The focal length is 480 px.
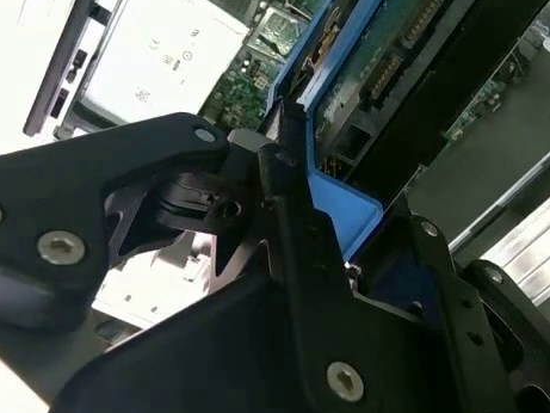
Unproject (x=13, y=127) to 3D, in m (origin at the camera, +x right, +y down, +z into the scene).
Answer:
(-0.300, -0.092, 0.552)

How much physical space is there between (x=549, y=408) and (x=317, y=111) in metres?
0.097

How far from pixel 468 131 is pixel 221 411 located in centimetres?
48.6

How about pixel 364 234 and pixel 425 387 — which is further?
pixel 364 234

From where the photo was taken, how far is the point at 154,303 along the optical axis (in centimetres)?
70.8

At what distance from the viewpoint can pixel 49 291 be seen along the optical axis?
6.4cm

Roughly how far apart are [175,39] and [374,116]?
0.238m

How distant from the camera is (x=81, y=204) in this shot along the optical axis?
3.04 inches

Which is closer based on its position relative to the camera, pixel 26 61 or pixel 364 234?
pixel 364 234

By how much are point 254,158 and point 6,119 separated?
533 millimetres

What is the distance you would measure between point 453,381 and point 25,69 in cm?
55.4

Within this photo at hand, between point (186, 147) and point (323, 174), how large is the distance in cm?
3.5

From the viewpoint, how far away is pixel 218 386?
0.065 metres

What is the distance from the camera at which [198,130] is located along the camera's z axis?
4.31 inches

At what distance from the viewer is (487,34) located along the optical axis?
0.102 m

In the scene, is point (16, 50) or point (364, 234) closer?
point (364, 234)

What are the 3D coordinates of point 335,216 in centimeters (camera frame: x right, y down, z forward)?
(1.6, 0.3, 12.2)

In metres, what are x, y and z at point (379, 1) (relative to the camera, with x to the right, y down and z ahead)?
(0.030, -0.058, 0.129)

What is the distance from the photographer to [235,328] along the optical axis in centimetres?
7.3

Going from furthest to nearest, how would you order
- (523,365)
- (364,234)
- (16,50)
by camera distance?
(16,50), (364,234), (523,365)

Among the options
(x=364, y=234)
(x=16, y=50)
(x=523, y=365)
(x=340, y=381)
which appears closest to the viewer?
(x=340, y=381)

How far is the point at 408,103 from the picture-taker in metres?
0.113

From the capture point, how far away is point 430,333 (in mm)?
89
